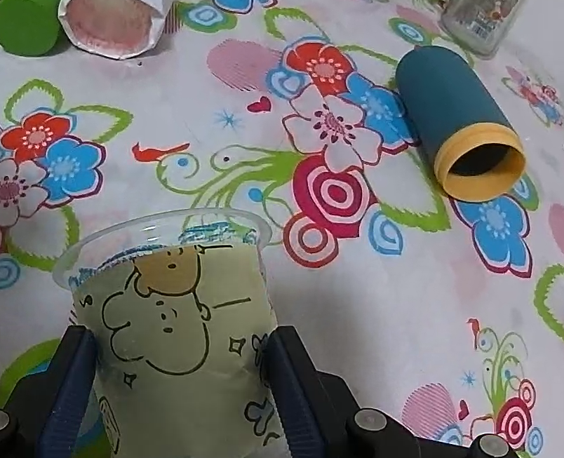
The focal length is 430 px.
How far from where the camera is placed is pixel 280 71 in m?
0.292

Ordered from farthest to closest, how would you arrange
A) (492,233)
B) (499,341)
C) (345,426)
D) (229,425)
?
(492,233) > (499,341) > (229,425) > (345,426)

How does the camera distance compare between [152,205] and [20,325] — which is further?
[152,205]

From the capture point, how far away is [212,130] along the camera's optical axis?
240 mm

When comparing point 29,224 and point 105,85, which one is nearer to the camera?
point 29,224

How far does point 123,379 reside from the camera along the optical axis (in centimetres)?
10.2

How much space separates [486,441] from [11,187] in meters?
0.214

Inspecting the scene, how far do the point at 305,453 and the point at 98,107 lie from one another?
0.707 feet

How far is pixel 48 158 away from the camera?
0.196 metres

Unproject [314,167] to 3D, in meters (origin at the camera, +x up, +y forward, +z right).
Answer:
(0.035, 0.247, 0.019)

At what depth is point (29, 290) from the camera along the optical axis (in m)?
0.158

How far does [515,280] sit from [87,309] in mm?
255

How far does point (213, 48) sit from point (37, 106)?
0.132m

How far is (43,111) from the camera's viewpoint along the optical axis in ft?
0.695

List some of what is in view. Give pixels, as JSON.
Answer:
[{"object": "clear cartoon-printed cup", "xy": [183, 346]}]

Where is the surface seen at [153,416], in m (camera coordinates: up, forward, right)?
(-0.047, 0.097, -0.030)

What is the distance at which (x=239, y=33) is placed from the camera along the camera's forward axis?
12.12 inches

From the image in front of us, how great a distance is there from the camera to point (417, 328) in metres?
0.209
